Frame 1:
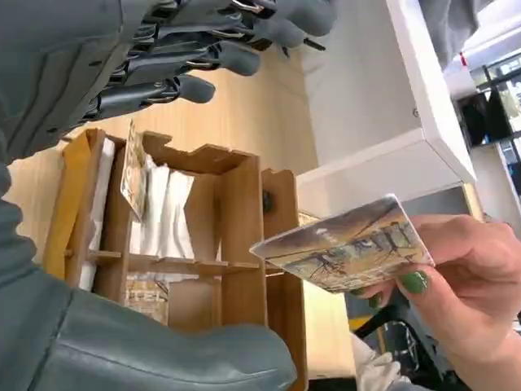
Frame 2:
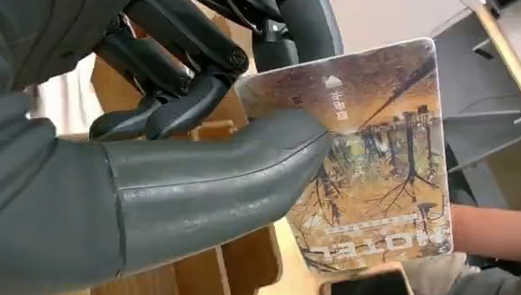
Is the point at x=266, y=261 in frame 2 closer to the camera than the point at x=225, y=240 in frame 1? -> Yep.
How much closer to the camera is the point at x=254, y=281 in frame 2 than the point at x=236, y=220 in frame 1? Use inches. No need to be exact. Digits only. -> 4
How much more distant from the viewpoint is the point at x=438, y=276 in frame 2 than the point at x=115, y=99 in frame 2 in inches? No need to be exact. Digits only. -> 19
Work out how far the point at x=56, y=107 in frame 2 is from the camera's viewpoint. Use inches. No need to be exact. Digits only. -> 10
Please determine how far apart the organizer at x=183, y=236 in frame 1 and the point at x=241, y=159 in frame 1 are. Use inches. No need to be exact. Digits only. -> 4
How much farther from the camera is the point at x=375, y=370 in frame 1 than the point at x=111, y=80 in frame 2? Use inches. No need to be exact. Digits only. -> 22
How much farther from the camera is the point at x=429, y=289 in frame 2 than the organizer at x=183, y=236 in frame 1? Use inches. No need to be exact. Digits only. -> 17
